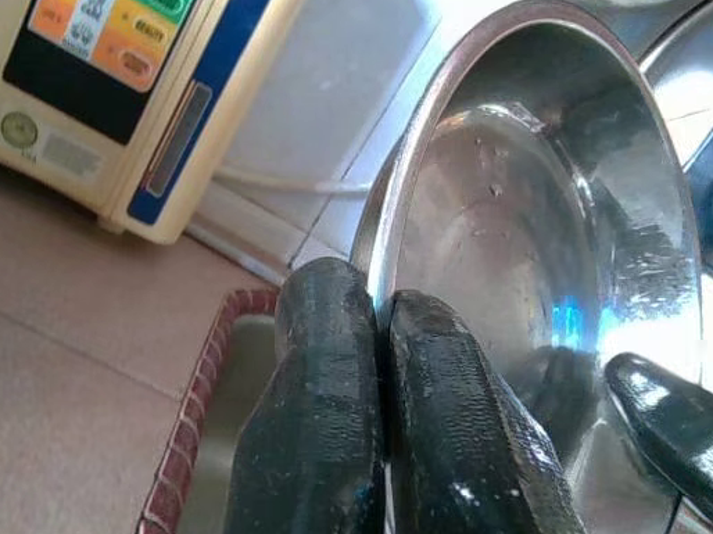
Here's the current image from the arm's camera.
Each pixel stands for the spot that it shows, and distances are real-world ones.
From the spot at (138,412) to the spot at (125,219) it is 14 centimetres.
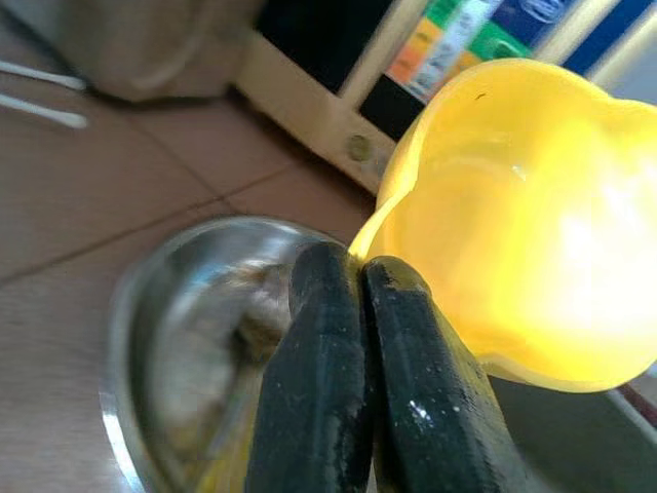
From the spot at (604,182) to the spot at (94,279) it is 21 centimetres.
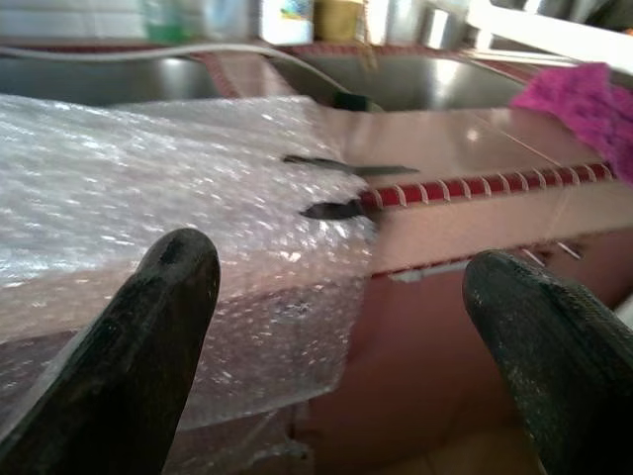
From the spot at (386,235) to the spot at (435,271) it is 16 centimetres.
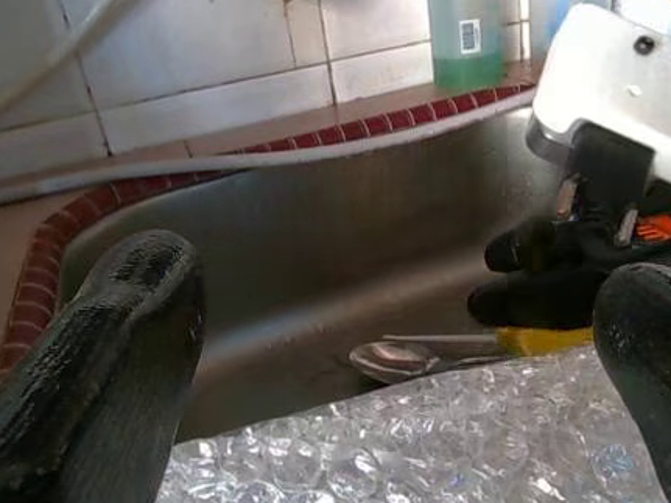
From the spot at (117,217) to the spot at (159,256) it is 35 centimetres.
